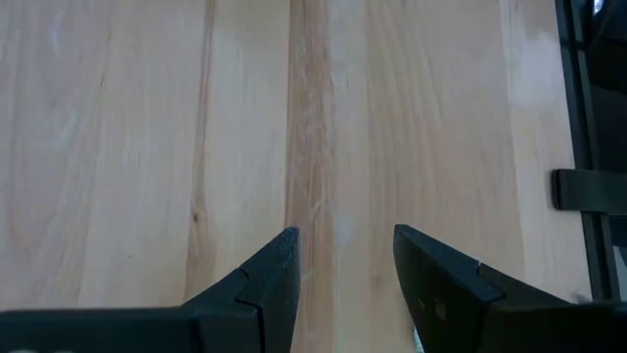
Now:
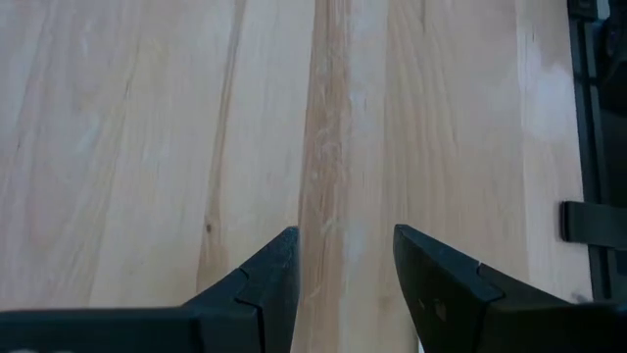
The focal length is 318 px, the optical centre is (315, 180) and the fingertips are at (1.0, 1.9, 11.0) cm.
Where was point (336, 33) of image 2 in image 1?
[313, 13]
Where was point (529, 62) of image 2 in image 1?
[514, 32]
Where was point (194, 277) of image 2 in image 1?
[183, 270]
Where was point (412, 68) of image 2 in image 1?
[394, 42]
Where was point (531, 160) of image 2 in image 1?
[520, 130]
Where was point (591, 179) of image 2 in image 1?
[581, 145]
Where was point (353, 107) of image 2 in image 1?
[335, 86]
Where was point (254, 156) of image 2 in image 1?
[236, 144]
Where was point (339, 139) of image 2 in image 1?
[323, 120]
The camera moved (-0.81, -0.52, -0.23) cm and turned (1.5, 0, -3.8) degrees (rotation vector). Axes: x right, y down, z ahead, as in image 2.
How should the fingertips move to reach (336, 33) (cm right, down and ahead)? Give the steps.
In image 1: (313, 13)
Lens distortion: small
Without the rotation = (313, 13) rotated by (-1.5, 0, 3.8) degrees = (324, 24)
Shift in x = 324 − 336 = -12 px
Pixels from centre = 324 − 315 = 9 px
Depth = (focal length × move right − pixels from centre × move ahead) / shift = (318 × (-0.81) − 9 × (-0.23)) / (-12) = (-257.58 − (-2.07)) / (-12) = -255.51 / (-12) = 21.3 cm
Right of the camera = (x − centre x) × depth / focal length = (336 − 315) × 21.3 / 318 = 1.4 cm
Down from the camera = (y − centre y) × depth / focal length = (33 − 180) × 21.3 / 318 = -9.8 cm
Offset = (right, down, depth) − fingertips = (1.4, -9.8, 21.3) − (1.0, 1.9, 11.0) = (0.4, -11.7, 10.3) cm
Between the fingers? no
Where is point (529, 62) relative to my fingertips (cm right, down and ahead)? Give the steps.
In image 1: (514, 32)
Lens distortion: small
Without the rotation = (514, 32) rotated by (-1.5, 0, 3.8) degrees = (521, 55)
Shift in x = 521 − 529 = -8 px, too small to triangulate
Depth by eye ≈ 23.4 cm
Right of the camera ≈ 15.9 cm
Down from the camera ≈ -8.8 cm
Offset = (right, down, depth) − fingertips = (15.9, -8.8, 23.4) − (1.0, 1.9, 11.0) = (14.9, -10.7, 12.4) cm
Between the fingers? no
